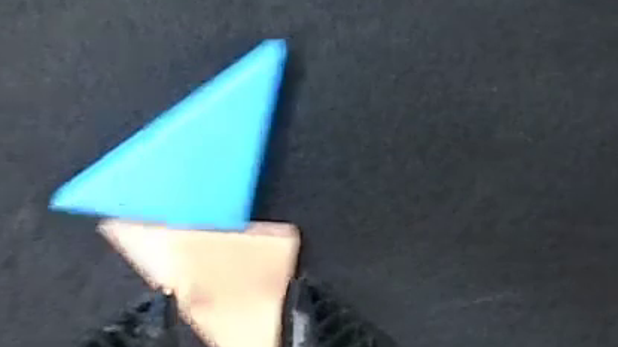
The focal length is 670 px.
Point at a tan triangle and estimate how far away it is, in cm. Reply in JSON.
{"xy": [227, 277], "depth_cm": 12.9}
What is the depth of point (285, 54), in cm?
11.9
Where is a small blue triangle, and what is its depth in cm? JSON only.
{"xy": [186, 170], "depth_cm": 11.8}
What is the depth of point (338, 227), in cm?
13.2
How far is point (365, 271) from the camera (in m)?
0.135
